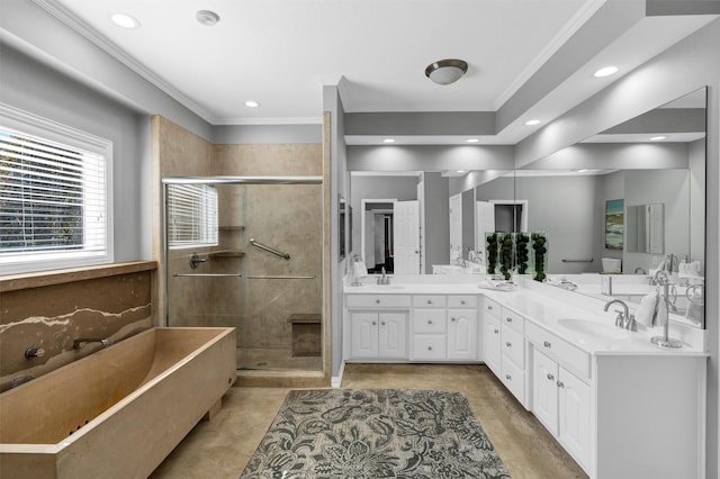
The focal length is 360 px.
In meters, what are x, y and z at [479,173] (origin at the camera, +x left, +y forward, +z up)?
(-1.29, 3.88, 0.71)

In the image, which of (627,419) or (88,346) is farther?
(88,346)

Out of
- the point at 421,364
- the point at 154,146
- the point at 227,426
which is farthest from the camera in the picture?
the point at 421,364

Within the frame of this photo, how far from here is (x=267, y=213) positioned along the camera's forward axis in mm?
3283

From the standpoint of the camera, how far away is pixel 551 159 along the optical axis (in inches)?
122

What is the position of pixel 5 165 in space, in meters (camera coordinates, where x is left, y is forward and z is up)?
(1.96, 2.00, 0.41)

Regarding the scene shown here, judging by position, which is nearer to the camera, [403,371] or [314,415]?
[314,415]

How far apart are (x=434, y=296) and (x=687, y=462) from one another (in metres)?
1.99

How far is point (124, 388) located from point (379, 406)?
6.04 feet

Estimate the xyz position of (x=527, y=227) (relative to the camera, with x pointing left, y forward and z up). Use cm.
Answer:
(-156, 337, 11)

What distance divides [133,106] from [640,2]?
128 inches

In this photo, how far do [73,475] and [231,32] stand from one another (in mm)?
2383

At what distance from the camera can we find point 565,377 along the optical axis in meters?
2.06

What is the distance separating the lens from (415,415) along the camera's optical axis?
264 cm

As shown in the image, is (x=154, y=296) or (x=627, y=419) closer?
(x=627, y=419)

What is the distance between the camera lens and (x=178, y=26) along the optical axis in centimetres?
221

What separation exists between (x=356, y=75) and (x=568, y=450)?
290 cm

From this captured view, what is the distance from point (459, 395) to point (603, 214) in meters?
1.76

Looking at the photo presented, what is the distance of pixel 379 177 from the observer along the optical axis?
397cm

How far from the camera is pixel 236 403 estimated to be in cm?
287

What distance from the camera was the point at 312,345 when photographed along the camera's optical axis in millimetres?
3375

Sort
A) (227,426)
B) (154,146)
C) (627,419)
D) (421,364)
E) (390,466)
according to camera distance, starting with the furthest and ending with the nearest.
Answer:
(421,364), (154,146), (227,426), (390,466), (627,419)

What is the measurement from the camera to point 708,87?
1.75 meters
